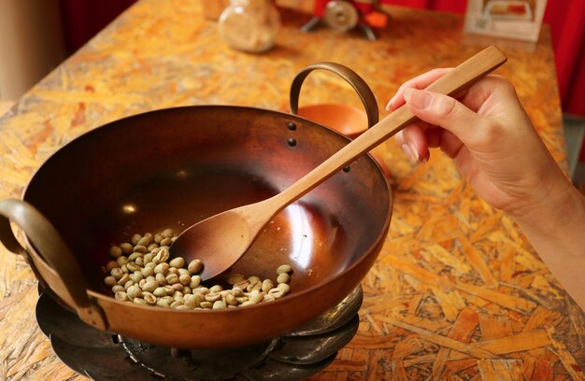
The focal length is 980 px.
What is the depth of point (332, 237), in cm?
62.0
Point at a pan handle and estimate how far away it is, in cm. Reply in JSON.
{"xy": [348, 78], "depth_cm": 59.7}
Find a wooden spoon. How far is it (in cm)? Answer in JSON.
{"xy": [254, 217], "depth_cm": 59.6}
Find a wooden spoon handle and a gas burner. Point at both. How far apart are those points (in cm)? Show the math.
Wooden spoon handle: at (392, 124), depth ≈ 58.7 cm
Gas burner: at (198, 361), depth ≈ 55.7 cm
Gap in the image plane ≈ 17.7 cm
Depth gap = 58.7 - 55.7 = 3.0 cm
Distance = sqrt(gap in the image plane^2 + depth gap^2) = sqrt(17.7^2 + 3.0^2) = 18.0 cm
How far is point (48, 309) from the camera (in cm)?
56.9
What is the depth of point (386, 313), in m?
0.65
